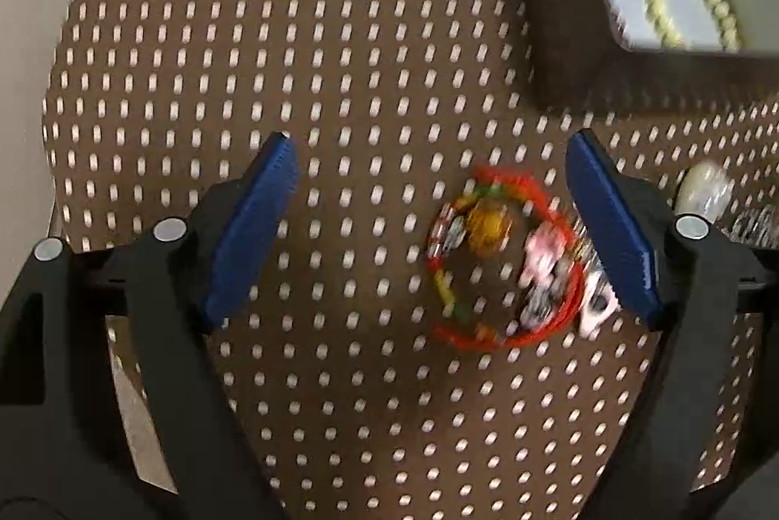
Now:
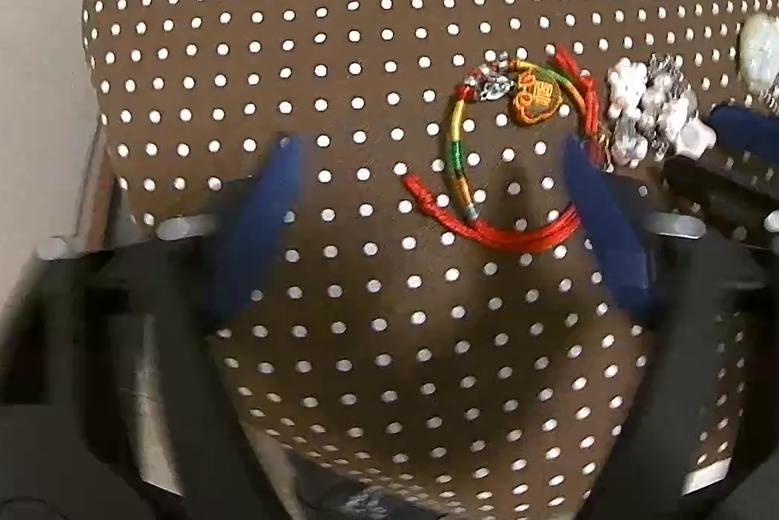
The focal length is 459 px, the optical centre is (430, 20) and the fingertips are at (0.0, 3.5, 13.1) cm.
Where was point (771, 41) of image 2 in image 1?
[712, 192]
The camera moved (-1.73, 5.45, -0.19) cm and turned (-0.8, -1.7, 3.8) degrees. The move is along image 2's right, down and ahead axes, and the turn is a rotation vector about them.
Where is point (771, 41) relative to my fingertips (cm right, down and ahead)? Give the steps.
Same point in image 1: (712, 192)
Lens distortion: too large to triangulate
Depth: about 15.8 cm
Right of the camera: about 14.7 cm
Down from the camera: about 0.9 cm
Offset = (right, down, depth) - fingertips = (14.7, 0.9, 15.8) - (0.0, 3.5, 13.1) = (14.7, -2.6, 2.7) cm
Between the fingers? no
